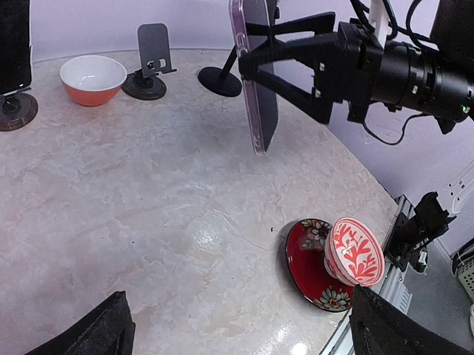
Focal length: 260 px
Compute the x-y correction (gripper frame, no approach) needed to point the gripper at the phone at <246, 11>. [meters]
0.006 meters right and 0.125 meters up

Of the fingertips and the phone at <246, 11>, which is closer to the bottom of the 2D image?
the fingertips

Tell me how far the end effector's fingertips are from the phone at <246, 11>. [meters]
0.193 meters

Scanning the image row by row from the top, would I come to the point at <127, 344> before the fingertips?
no

